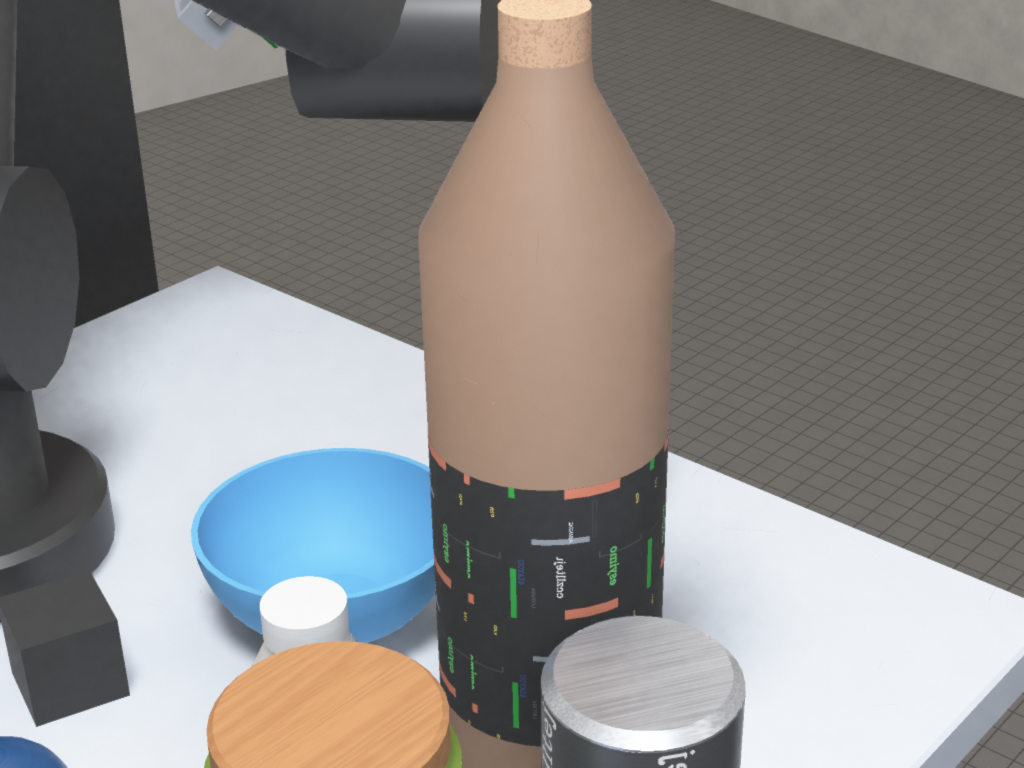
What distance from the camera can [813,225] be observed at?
10.424ft

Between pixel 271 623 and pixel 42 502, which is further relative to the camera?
pixel 42 502

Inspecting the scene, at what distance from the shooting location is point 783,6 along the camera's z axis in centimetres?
426.8

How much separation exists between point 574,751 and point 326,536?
29.8cm

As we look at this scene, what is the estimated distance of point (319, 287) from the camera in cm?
297.9

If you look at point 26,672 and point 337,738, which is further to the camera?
point 26,672

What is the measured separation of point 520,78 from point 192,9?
0.622 meters

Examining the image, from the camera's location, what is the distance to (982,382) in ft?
8.656

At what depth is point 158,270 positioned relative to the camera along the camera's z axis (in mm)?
3053

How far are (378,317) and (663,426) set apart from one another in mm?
2306

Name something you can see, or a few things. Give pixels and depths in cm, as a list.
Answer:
- bottle (542, 381): 54.7 cm
- bowl (323, 534): 79.5 cm

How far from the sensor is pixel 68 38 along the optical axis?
1.052 meters

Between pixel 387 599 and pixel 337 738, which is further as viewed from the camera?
pixel 387 599

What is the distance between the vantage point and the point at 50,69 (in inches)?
41.30

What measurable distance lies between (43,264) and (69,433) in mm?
192

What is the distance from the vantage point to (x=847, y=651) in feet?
2.409

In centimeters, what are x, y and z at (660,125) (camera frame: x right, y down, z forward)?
(32.7, -57.0, 365.8)

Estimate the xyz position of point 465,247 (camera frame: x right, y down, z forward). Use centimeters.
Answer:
(-1.5, -4.4, 53.9)
